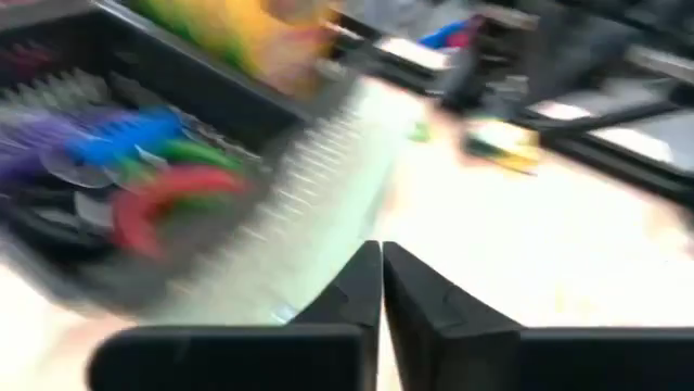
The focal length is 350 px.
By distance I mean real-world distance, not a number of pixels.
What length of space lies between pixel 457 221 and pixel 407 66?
337mm

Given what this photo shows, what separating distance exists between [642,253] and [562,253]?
12.2cm

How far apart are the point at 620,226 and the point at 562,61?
0.339 metres

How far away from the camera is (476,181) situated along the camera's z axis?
47.2 cm

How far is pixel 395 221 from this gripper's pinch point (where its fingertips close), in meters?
0.293

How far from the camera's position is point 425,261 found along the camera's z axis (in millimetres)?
371

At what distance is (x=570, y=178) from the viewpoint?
51.8 cm

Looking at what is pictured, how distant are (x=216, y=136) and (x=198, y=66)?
0.037 m

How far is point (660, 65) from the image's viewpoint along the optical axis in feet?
0.749

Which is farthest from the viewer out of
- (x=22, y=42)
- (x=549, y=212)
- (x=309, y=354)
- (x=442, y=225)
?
(x=549, y=212)

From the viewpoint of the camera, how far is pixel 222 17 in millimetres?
184

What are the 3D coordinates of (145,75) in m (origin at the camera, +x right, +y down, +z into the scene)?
(-0.118, -0.071, 0.201)

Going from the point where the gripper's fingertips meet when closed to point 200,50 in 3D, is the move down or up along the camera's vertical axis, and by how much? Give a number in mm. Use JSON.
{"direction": "up", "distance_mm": 96}

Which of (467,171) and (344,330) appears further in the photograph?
(467,171)

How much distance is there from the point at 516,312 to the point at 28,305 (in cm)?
42.7

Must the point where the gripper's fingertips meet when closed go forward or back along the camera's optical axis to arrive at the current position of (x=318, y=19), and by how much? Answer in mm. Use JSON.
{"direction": "forward", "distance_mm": 92}

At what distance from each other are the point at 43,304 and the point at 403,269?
1.065 feet

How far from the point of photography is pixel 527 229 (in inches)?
16.95

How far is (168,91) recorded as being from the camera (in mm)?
198

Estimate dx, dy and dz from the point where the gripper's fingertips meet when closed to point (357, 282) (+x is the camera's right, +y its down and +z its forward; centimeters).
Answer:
(-0.9, -0.1, -3.4)

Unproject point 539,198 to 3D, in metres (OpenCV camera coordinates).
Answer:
(0.257, -0.001, 0.474)

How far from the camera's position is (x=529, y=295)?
1.203 ft

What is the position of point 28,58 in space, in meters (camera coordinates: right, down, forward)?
(-0.155, -0.068, 0.168)

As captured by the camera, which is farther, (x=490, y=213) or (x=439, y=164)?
(x=439, y=164)

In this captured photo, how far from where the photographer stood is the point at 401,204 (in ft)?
1.374

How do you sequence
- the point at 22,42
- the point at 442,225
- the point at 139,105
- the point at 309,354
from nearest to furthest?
the point at 309,354 < the point at 22,42 < the point at 139,105 < the point at 442,225
